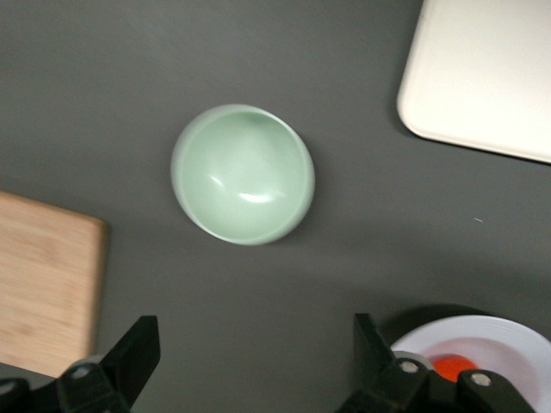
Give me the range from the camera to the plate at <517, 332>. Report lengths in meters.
0.36m

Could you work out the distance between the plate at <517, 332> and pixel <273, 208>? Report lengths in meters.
0.30m

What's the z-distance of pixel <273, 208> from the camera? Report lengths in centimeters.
36cm

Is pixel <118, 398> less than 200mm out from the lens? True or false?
true

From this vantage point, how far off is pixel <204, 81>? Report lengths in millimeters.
362mm

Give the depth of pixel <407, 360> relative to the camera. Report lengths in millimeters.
108mm

